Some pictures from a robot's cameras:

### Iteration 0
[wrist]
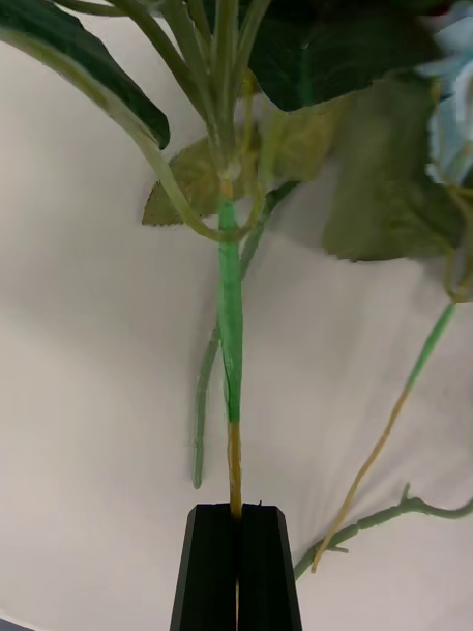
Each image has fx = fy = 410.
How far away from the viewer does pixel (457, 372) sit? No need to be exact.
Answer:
9 inches
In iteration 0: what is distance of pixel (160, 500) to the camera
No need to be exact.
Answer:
10 inches

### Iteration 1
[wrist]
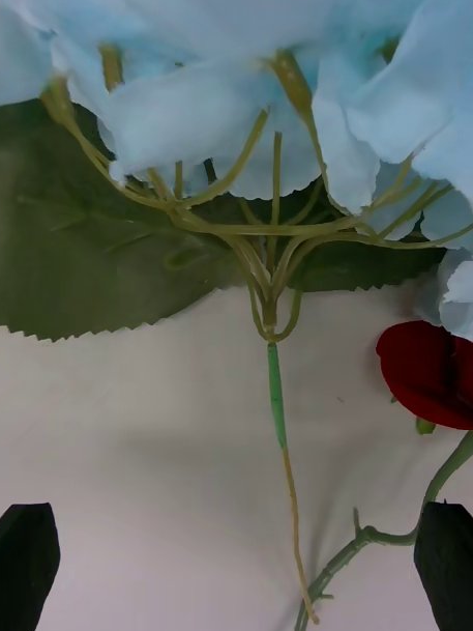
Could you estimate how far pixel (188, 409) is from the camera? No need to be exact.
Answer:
7 inches
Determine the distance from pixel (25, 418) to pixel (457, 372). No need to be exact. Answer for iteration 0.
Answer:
9 inches
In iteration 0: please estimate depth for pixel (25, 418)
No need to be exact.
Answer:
9 inches

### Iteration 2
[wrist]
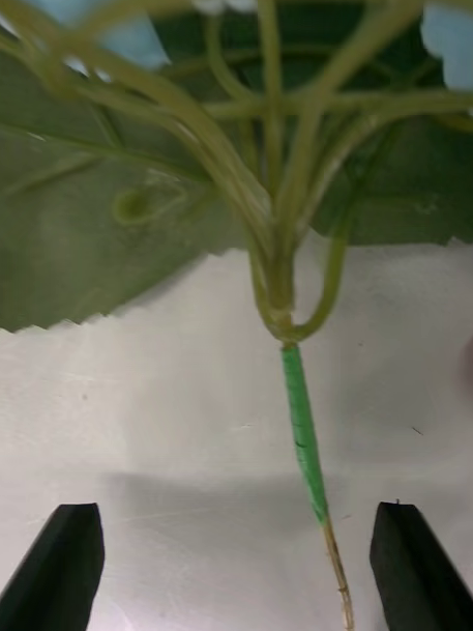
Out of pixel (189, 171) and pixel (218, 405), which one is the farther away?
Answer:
Pixel (218, 405)

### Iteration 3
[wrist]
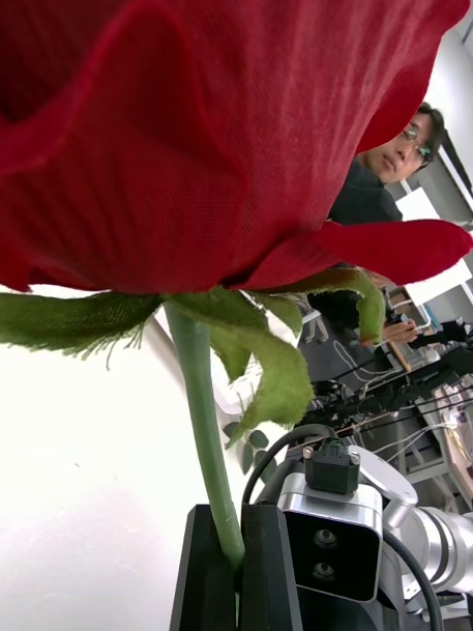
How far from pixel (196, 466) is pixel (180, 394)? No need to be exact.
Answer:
4 inches
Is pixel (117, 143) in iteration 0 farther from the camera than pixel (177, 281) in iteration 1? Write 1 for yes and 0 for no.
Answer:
1
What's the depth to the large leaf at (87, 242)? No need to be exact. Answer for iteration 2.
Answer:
3 inches
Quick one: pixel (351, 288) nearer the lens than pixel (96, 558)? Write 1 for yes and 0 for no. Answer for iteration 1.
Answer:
1
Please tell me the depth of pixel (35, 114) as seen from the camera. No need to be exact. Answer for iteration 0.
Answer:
7 inches
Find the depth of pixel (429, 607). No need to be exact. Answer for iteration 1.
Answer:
9 inches
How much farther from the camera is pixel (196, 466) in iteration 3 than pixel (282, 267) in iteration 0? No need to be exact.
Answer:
15 inches
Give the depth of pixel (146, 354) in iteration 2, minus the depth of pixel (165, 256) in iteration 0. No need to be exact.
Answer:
-4 inches
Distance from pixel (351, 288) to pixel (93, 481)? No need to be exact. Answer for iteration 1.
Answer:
5 inches
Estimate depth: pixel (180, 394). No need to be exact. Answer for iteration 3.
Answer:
25 inches
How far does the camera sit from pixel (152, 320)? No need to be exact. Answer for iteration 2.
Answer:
4 inches
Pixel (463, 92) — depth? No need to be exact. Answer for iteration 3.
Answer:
154 inches
